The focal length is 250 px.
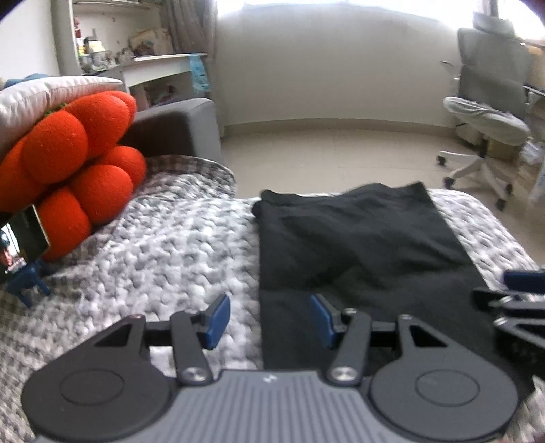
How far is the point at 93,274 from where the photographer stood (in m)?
0.27

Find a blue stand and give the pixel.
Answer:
[26, 279]

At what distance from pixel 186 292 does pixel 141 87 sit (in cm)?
155.6

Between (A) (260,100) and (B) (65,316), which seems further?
(A) (260,100)

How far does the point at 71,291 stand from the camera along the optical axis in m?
0.27

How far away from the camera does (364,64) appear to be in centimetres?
149.7

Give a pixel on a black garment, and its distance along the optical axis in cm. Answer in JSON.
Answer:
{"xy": [357, 239], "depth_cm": 25.0}

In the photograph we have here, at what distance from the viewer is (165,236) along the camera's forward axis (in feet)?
1.04

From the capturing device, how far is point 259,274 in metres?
0.25

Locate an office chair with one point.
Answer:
[487,119]

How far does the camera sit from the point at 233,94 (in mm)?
1766

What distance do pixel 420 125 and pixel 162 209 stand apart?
2.17 metres

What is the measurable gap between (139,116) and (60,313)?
1.653 feet

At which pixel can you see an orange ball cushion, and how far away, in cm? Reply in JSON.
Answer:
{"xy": [78, 164], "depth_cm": 33.4}

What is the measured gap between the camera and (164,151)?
537 millimetres

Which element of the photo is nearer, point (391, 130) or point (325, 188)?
point (325, 188)

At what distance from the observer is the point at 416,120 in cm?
170.5

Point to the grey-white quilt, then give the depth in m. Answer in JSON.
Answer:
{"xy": [170, 256], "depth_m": 0.287}

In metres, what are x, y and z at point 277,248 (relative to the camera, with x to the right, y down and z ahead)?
(0.008, 0.009, 0.266)

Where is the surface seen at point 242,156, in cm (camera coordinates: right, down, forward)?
(-17.4, -54.4, 160.2)

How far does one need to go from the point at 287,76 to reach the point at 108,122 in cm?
171.7

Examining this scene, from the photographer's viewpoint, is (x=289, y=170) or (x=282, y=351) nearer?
(x=282, y=351)
